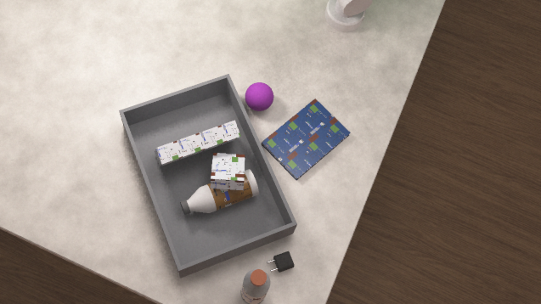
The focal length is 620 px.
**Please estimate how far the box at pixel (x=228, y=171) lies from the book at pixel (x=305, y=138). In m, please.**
0.22 m.

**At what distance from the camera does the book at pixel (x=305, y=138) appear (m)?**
1.43 m.

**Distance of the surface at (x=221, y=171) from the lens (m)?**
1.30 m.

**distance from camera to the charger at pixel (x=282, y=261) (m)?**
1.31 m.

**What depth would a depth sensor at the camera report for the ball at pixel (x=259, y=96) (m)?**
1.41 m.

